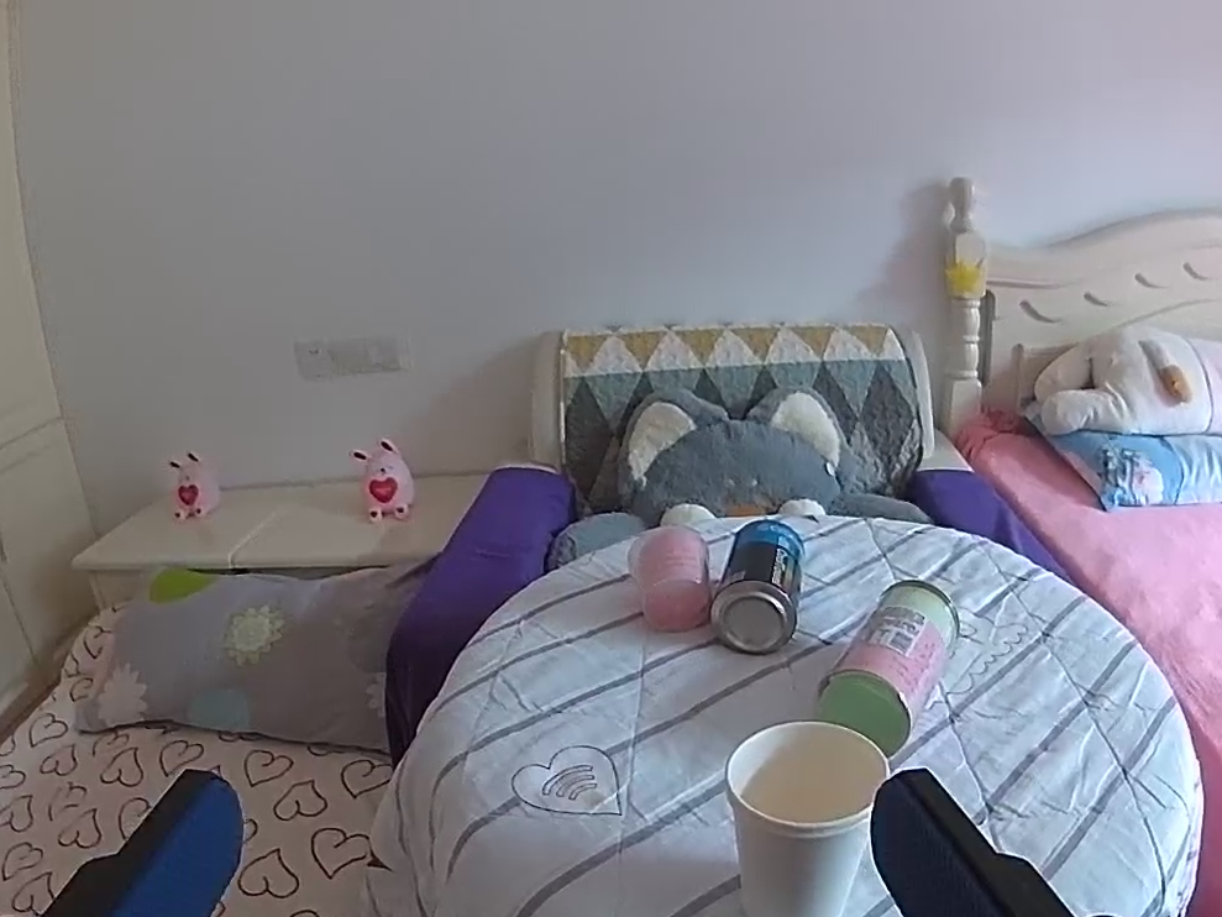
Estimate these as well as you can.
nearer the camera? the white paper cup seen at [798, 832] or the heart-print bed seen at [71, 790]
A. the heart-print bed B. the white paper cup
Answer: B
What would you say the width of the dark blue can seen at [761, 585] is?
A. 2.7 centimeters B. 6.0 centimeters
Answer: B
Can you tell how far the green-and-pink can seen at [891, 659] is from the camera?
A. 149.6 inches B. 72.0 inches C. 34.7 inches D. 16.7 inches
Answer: D
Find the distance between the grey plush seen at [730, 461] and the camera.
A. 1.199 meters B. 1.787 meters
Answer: A
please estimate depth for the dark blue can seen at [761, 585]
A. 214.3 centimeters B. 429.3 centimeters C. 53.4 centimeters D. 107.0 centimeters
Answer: C
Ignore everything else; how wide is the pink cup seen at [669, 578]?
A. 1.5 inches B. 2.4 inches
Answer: B
